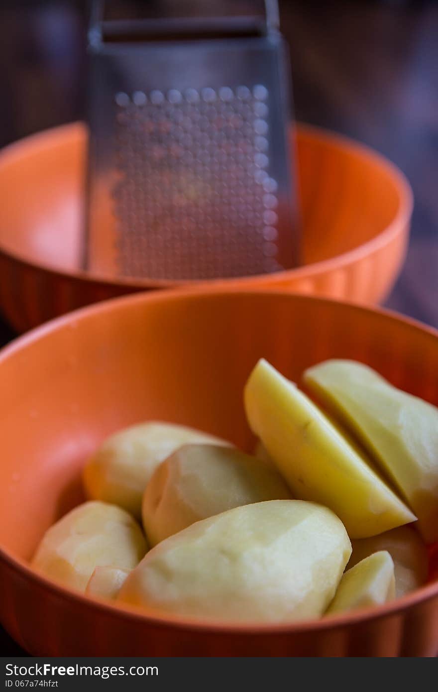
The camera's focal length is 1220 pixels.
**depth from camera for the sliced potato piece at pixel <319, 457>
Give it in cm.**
About 50.1 cm.

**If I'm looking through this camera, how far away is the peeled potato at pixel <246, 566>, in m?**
About 0.451 m.

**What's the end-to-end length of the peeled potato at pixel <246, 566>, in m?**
About 0.088 m.

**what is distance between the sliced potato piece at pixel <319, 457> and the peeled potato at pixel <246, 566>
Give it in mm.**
About 69 mm.

